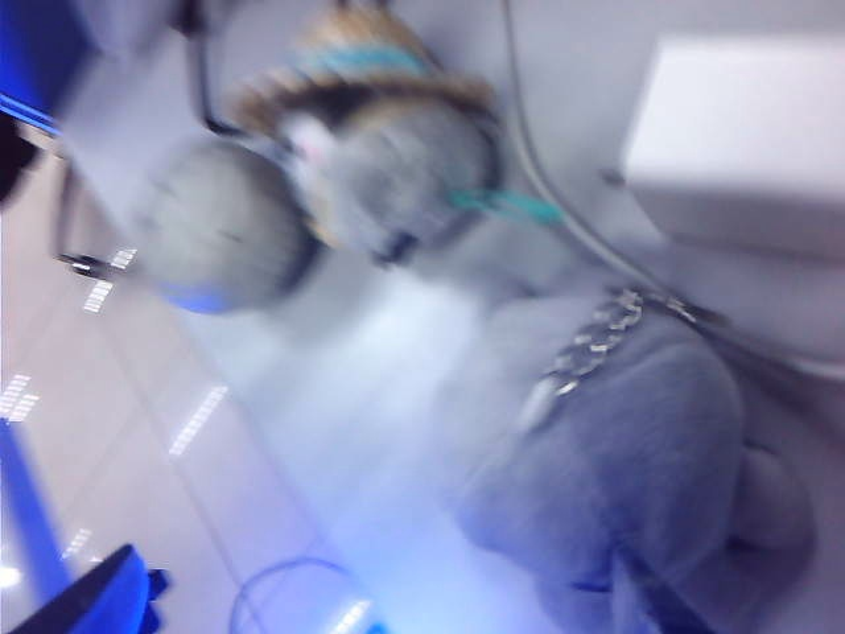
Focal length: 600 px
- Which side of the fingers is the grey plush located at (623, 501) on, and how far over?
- Right 41 millimeters
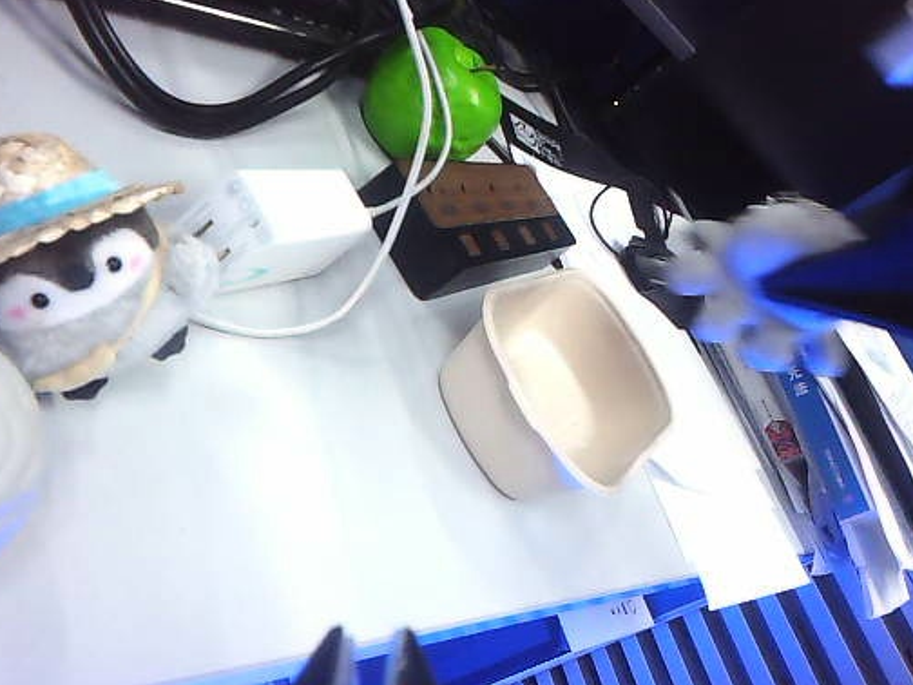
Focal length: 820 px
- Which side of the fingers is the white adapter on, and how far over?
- Left 56 millimeters
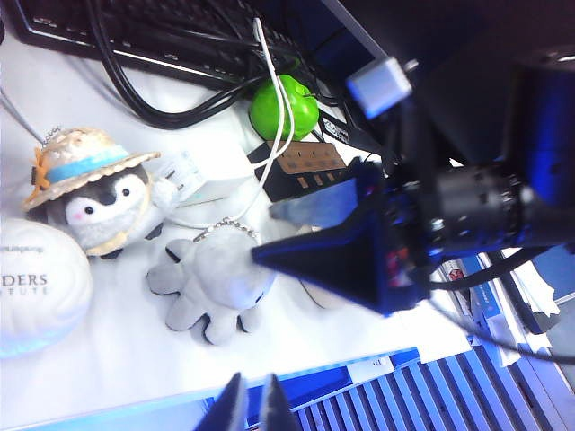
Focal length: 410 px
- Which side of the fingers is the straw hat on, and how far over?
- Left 97 millimeters
